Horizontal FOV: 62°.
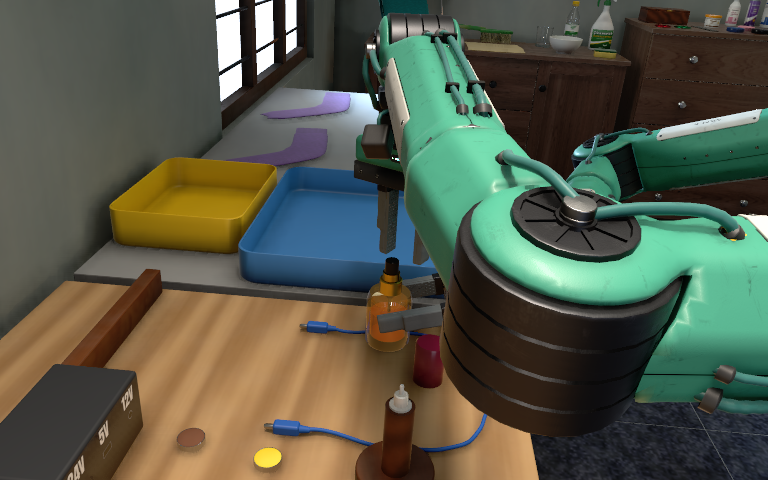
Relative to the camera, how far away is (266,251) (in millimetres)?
967

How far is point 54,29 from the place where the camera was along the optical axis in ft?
2.705

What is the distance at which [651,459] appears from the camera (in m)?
1.708

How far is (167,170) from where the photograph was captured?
3.799ft

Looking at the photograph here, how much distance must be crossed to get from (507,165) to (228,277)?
24.62 inches

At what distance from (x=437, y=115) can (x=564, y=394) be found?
206 mm

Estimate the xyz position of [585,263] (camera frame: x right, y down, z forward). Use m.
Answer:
(0.083, 0.010, 0.262)

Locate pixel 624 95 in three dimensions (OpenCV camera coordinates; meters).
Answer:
(1.171, -0.704, 3.087)

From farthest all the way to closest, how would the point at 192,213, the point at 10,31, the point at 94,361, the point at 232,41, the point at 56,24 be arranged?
the point at 232,41
the point at 192,213
the point at 56,24
the point at 10,31
the point at 94,361

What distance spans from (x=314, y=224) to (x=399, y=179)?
44.4cm

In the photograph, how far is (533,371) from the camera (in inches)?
10.74

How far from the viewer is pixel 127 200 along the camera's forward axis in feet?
3.303

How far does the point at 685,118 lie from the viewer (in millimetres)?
2898

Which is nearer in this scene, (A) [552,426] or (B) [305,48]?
(A) [552,426]

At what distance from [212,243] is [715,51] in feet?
8.623

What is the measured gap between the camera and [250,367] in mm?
711

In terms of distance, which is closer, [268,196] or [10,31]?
[10,31]

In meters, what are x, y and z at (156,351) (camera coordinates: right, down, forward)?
(-0.261, 0.128, 0.728)

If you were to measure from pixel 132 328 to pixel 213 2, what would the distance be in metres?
0.922

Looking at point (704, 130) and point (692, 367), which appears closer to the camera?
point (692, 367)

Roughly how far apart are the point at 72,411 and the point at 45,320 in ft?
0.939

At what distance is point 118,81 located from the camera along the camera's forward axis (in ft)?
3.309

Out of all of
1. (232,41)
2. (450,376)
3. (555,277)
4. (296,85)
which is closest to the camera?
(555,277)
